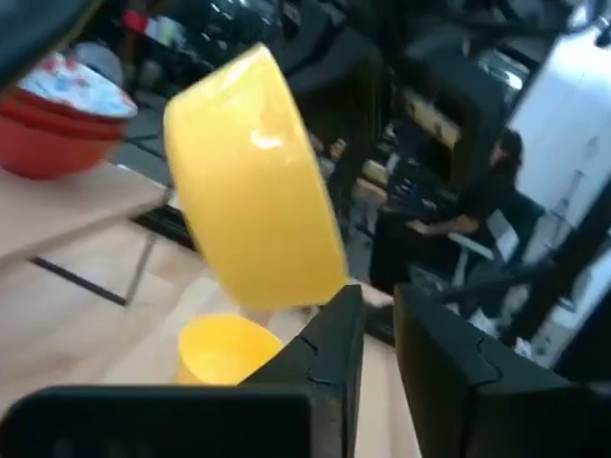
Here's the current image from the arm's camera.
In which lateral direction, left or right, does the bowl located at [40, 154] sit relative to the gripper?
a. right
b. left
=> b.
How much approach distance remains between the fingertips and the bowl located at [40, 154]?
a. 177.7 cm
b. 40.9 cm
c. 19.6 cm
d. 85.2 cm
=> c.
